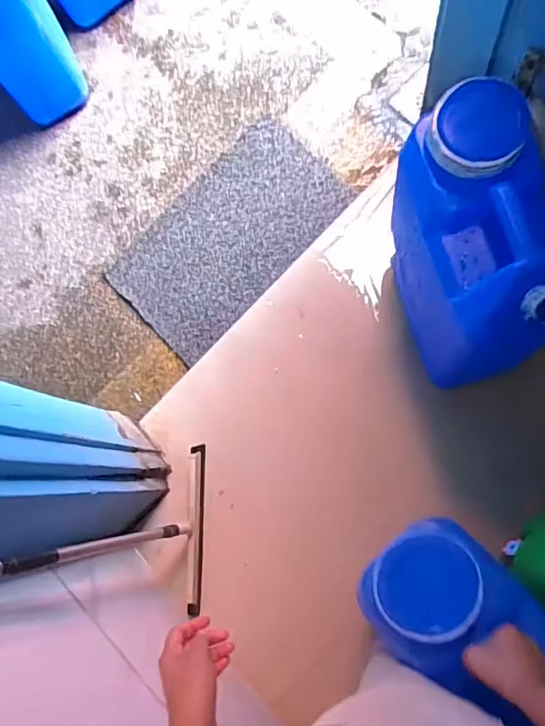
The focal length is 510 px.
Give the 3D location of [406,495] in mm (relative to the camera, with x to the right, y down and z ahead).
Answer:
(271, 272, 999)

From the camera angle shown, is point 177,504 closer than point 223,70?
Yes

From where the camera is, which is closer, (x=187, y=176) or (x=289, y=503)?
(x=289, y=503)

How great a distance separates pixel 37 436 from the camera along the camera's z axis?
686 millimetres

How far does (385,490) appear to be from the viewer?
101.3cm

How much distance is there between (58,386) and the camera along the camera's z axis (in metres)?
1.34

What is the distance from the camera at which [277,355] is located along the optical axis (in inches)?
42.29

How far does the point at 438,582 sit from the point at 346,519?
0.46 metres

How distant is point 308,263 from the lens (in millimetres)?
1088

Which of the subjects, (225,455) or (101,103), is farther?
(101,103)

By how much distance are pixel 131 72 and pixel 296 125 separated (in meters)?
0.51

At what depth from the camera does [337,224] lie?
3.707 ft

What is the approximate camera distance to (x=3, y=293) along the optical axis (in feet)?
4.75

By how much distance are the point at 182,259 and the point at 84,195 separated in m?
0.35

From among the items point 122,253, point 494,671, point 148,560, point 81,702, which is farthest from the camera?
point 122,253

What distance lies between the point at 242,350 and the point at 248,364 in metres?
0.03

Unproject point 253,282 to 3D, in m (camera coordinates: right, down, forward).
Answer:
(-0.047, -0.191, 1.318)

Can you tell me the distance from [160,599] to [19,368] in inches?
30.30

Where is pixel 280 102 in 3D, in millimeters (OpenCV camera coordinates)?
(23, -666, 1434)

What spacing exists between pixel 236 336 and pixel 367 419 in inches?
12.83

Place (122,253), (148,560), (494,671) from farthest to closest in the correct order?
(122,253)
(148,560)
(494,671)

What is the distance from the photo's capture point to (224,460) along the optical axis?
3.429 ft

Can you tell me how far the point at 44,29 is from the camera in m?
1.33
